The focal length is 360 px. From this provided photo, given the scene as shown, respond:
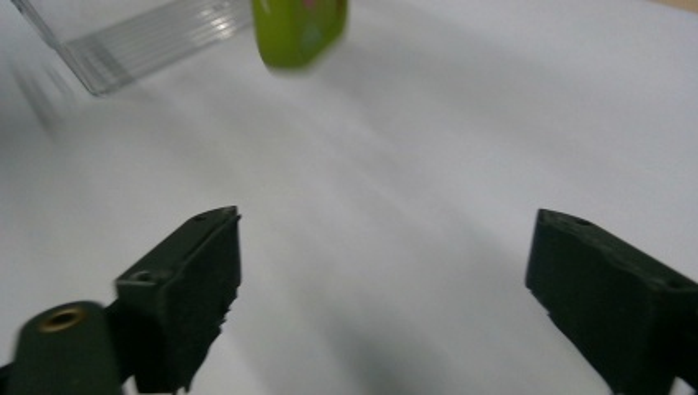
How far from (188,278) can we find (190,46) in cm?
27.1

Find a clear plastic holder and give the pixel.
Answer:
(148,41)

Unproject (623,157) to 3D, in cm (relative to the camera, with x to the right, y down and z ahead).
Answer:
(14.5, -2.1, 18.8)

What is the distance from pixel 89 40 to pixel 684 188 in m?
0.421

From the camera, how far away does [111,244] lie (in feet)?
0.582

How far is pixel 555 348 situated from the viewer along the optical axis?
135 mm

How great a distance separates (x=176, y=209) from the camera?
187 millimetres

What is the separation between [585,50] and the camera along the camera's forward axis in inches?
9.73

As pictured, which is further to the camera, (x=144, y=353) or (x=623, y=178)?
(x=623, y=178)

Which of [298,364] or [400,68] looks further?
[400,68]

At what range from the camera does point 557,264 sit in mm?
82

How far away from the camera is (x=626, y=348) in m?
0.065

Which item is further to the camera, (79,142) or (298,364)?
(79,142)

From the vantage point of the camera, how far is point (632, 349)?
0.209 feet

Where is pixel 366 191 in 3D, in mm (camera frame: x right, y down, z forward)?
(9, -3, 185)

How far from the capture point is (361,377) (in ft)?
0.438

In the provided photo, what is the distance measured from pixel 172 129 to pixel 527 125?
216 mm

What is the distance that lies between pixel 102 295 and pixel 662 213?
0.261m
